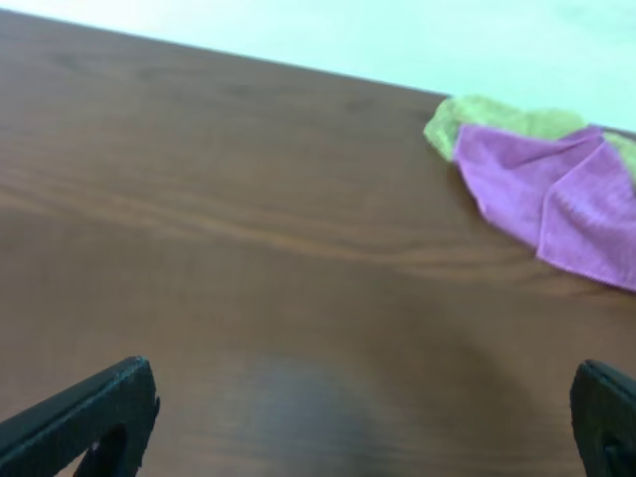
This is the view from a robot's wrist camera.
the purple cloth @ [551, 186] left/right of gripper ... Right
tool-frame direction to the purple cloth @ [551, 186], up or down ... Down
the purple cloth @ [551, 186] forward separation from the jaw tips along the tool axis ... 0.31 m
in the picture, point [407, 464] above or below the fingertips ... Below
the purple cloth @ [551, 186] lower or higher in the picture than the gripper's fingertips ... Higher
